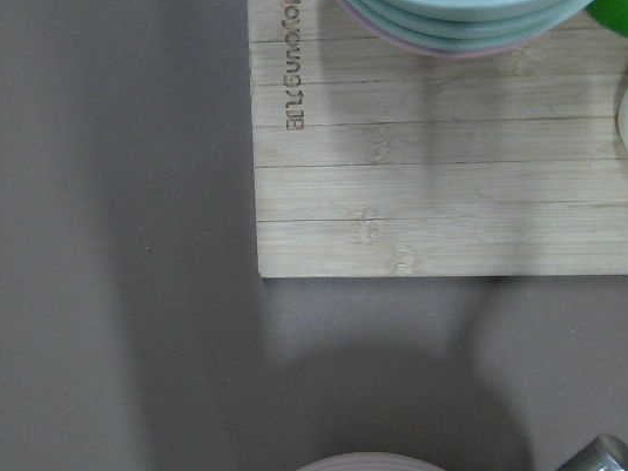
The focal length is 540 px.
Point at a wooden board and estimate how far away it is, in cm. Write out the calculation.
Position in the image: (427, 166)
Edges: (252, 115), (614, 115)
Span in the image = 614 - 252 = 362 px
Actual span ≈ 19.4 cm
Depth = focal length × actual span / span in the image = 540 × 19.4 / 362 = 28.9 cm
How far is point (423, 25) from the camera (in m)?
0.204
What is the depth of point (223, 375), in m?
0.342
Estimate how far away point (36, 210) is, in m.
0.333
